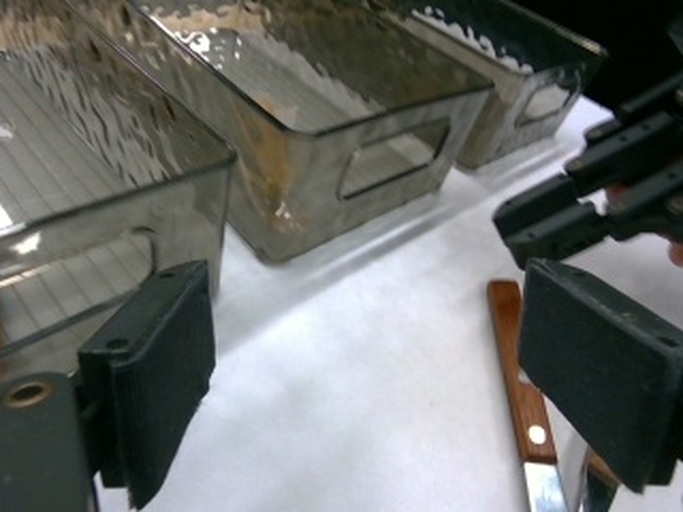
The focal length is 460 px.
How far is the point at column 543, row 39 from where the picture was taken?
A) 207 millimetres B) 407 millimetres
B
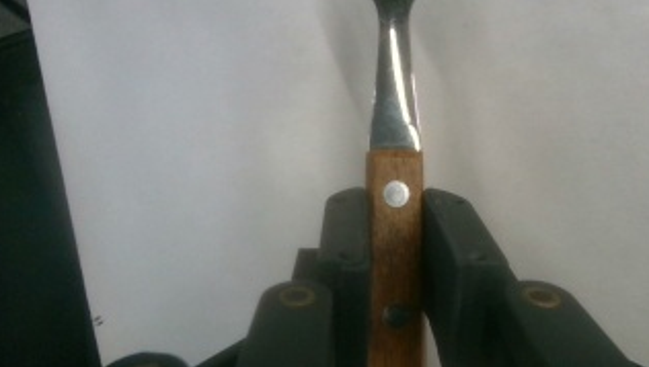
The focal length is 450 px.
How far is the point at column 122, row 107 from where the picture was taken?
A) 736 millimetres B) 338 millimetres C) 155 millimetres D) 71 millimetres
C
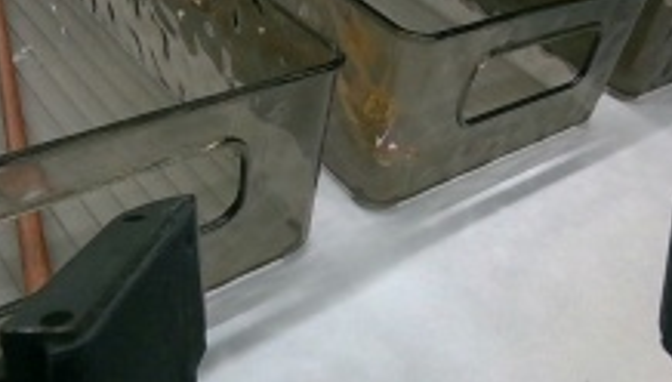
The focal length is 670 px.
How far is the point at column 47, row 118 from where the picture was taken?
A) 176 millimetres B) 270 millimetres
B
